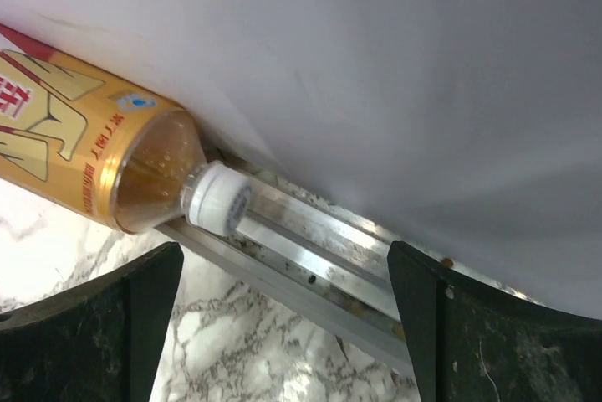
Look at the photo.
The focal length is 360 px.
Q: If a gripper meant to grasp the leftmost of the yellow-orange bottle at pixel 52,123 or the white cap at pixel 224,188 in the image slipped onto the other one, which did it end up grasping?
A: The white cap.
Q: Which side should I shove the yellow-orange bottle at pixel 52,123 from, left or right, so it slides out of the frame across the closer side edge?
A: Right.
